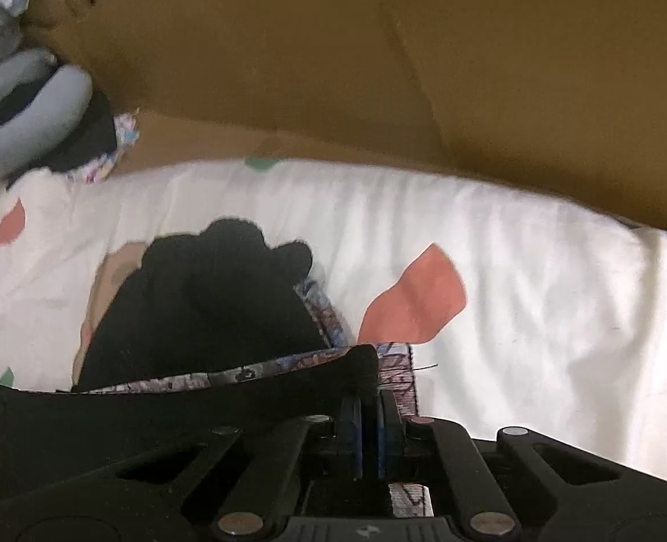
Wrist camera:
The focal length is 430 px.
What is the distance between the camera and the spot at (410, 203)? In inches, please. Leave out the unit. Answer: 12.2
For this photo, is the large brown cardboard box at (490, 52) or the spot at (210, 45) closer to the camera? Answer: large brown cardboard box at (490, 52)
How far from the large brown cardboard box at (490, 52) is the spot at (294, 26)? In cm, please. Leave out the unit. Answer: 17.1
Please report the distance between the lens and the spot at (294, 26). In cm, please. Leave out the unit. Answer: 31.0
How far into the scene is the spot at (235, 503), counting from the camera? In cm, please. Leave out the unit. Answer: 6.3
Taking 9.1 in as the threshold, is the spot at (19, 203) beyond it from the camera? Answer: yes
